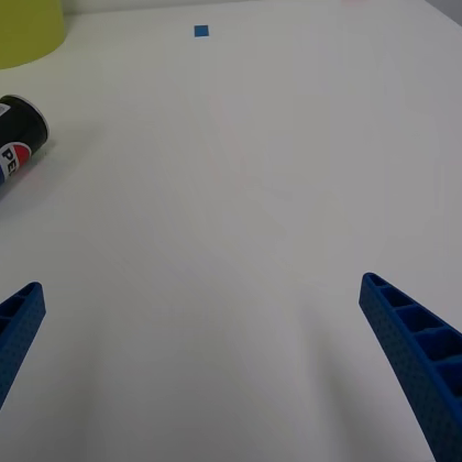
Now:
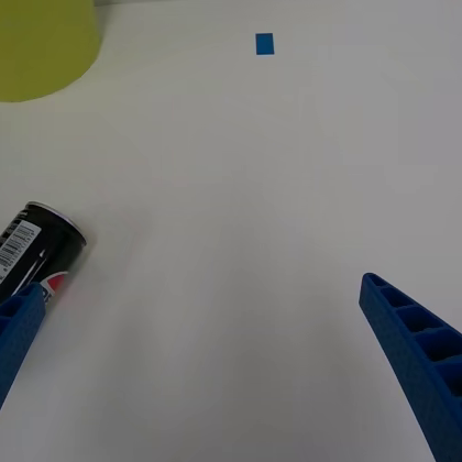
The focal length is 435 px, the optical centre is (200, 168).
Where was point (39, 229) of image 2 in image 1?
[9, 107]
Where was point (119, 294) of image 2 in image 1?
[75, 171]
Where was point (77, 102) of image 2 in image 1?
[44, 69]
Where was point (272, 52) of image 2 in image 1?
[207, 35]
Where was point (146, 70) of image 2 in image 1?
[103, 49]
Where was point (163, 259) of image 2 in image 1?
[113, 149]
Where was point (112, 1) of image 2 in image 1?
[76, 12]
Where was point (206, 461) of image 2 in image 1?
[147, 262]
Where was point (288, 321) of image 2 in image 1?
[218, 177]
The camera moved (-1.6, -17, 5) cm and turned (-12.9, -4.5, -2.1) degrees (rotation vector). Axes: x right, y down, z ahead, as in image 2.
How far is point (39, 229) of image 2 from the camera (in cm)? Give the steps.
In image 1: (9, 107)
Lens distortion: small
Corrected for the turn = (9, 107) rotated by (12.9, 4.5, 2.1) degrees = (43, -1)
Parallax in y = -1 − 229 = -230 px
Pixels from centre = -1 − 168 = -169 px
Depth = (focal length × move down − pixels from centre × move ahead) / parallax = (435 × (-17) − (-169) × 5) / (-230) = (-7395 − (-845)) / (-230) = -6550 / (-230) = 28.5 cm
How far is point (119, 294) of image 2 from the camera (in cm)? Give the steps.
In image 1: (75, 171)
Lens distortion: small
Corrected for the turn = (75, 171) rotated by (12.9, 4.5, 2.1) degrees = (111, 68)
Parallax in y = 68 − 294 = -226 px
Pixels from centre = 68 − 168 = -100 px
Depth = (focal length × move down − pixels from centre × move ahead) / parallax = (435 × (-17) − (-100) × 5) / (-226) = (-7395 − (-500)) / (-226) = -6895 / (-226) = 30.5 cm
